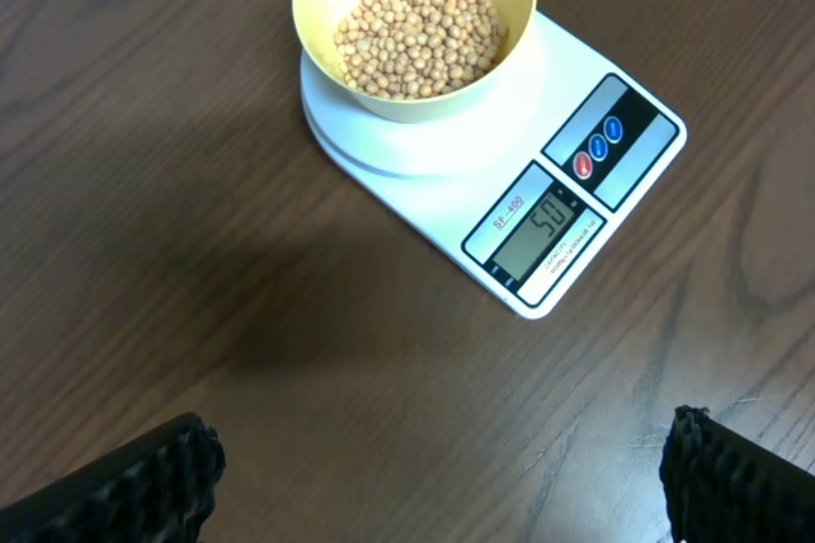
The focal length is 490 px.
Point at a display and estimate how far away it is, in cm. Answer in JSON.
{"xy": [550, 217], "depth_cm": 27.8}
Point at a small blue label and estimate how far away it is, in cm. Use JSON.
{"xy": [613, 125], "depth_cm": 28.6}
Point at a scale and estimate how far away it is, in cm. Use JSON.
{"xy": [516, 180], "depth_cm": 27.9}
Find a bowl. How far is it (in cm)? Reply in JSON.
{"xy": [426, 106], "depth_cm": 23.2}
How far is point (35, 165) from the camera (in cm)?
32.1
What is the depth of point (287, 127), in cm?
31.7
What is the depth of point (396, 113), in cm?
25.0
